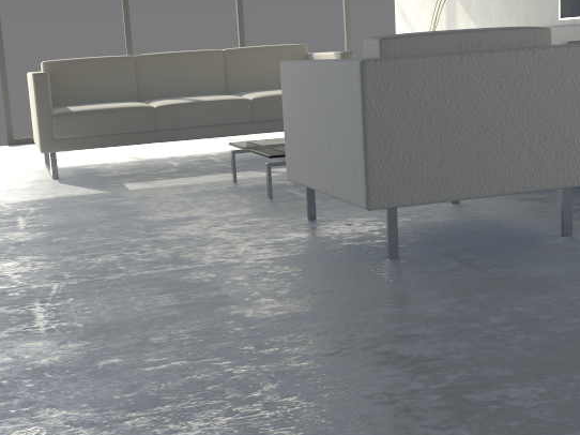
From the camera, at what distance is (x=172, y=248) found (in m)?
3.20

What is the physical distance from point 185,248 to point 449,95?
1013mm

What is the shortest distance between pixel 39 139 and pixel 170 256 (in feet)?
7.95

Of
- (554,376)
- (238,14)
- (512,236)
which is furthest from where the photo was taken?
(238,14)

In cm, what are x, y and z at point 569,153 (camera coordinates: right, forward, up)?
(86, 297, 20)

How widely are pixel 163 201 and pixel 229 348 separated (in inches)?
86.7

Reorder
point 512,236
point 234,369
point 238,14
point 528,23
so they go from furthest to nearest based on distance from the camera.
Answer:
point 238,14, point 528,23, point 512,236, point 234,369

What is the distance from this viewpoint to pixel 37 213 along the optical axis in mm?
4097

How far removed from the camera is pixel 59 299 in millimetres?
2599

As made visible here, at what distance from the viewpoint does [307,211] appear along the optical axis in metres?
3.57

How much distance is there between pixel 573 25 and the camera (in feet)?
15.7

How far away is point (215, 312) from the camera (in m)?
2.38

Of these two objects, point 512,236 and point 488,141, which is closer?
point 488,141

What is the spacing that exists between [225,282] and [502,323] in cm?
84

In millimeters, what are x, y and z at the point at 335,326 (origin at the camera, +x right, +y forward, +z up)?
(105, 2212, -253)

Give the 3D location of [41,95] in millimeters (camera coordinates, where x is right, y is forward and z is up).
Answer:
(-1367, 5160, 667)

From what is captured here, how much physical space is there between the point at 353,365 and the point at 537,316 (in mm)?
519

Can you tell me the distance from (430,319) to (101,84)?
404 centimetres

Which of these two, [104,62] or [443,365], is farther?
[104,62]

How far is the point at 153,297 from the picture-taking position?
8.42 feet

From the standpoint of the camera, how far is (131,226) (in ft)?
12.0

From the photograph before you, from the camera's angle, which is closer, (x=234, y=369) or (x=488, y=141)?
(x=234, y=369)

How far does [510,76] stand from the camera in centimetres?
287
